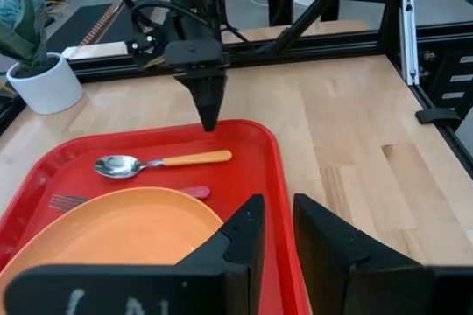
| required TCP move to reach the plate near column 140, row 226 | 5.7 in to the left, 5.2 in down, 7.5 in forward |
| forward gap from fingertips along the gripper's pointing direction to the spoon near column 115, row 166 | 11.1 in |
| side shift to align with the handle near column 220, row 156 | 2.3 in to the left |
| the handle near column 220, row 156 approach depth from the fingertips | 11.2 in |
| the spoon horizontal side vs hand | Left |
| the tray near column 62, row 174 horizontal side vs hand | Left |
| the fork ahead of fingertips along the gripper's axis | 9.4 in |
